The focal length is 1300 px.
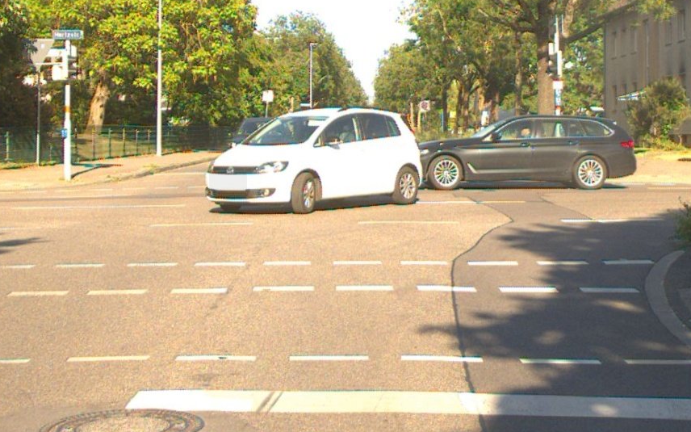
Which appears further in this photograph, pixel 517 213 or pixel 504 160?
pixel 504 160

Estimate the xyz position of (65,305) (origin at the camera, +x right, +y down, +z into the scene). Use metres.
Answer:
(-2.26, 0.68, 10.78)

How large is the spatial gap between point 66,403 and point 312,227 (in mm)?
10709

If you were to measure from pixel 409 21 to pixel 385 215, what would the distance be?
54.7 metres

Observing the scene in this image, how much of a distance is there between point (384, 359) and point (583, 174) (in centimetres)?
1884

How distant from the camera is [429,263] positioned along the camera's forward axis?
1317cm

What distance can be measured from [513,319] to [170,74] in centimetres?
4383

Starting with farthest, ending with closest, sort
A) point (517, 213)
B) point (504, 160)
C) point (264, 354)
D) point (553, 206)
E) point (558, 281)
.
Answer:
point (504, 160)
point (553, 206)
point (517, 213)
point (558, 281)
point (264, 354)

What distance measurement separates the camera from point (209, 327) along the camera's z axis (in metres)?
9.34

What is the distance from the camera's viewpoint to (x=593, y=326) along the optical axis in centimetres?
945

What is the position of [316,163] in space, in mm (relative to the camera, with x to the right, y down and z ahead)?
(-454, -785, 20364)

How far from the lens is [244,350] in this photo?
8.50 m

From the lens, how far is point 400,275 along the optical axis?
39.5 ft

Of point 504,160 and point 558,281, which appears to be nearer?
point 558,281

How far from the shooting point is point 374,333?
913 centimetres

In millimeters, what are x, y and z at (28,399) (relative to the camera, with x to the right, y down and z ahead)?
(-1675, 919, 7097)

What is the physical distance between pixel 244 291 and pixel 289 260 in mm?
2310

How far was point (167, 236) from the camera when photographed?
16511mm

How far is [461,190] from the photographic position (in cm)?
2602

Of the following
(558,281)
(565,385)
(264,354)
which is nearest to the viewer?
(565,385)

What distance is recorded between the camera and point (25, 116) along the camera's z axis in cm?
4208

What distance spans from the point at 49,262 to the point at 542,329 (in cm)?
649

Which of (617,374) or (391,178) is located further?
(391,178)
